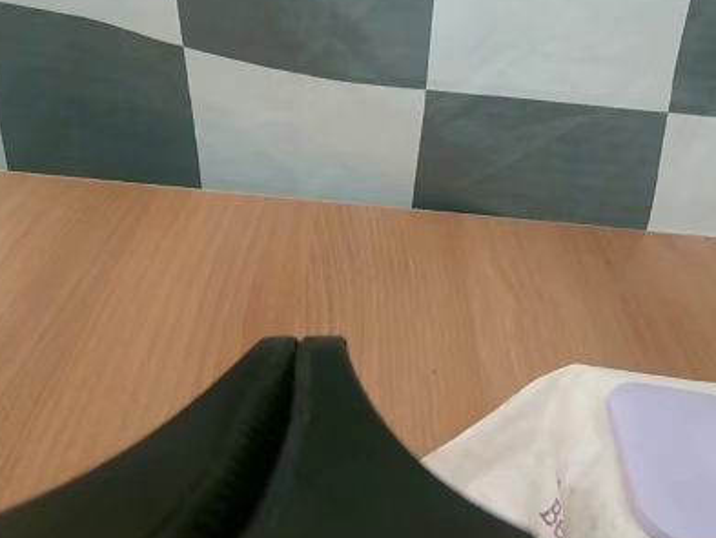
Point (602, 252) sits 435 mm from the camera.
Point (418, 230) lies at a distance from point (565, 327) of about 114 mm.
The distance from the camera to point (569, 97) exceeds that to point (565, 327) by 64 mm.
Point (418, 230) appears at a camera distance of 440 mm.
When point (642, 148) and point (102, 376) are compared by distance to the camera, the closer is point (102, 376).
